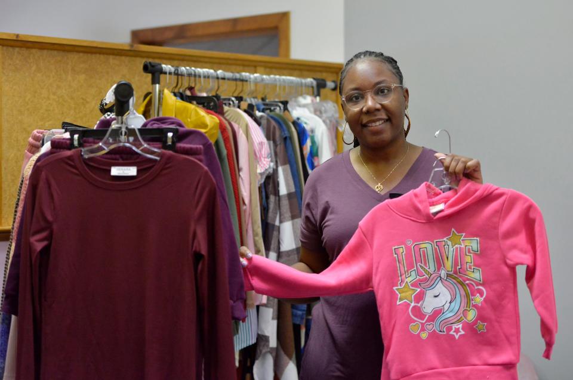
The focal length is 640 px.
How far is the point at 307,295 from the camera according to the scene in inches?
59.2

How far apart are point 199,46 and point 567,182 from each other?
3.59m

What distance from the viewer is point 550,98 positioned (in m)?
2.06

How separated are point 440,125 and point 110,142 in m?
1.52

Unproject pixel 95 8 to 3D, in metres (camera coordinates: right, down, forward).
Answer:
(-1.32, -1.25, 4.39)

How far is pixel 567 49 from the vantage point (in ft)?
6.57

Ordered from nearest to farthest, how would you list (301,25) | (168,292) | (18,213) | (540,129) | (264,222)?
(168,292)
(18,213)
(540,129)
(264,222)
(301,25)

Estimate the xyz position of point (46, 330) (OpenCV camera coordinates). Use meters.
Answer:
(-0.53, 0.31, 1.42)

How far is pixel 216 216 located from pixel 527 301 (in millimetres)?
1301

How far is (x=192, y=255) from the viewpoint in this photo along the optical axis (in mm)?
1426

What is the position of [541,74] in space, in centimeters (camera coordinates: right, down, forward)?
(84, -38, 210)

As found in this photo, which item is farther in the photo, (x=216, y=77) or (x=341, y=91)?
(x=216, y=77)

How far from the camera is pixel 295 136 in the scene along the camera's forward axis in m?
2.68

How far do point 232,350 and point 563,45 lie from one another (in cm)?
141

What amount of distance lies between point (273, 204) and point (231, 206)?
334mm

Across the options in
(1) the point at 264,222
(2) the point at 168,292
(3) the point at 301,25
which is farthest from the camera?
(3) the point at 301,25

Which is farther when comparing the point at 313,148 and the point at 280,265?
the point at 313,148

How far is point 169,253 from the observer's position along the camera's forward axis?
1.42 meters

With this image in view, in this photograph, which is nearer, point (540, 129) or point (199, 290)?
point (199, 290)

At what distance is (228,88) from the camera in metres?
3.15

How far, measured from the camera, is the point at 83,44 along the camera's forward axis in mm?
2758

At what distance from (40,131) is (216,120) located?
576 millimetres

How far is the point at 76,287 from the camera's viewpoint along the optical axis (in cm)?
142
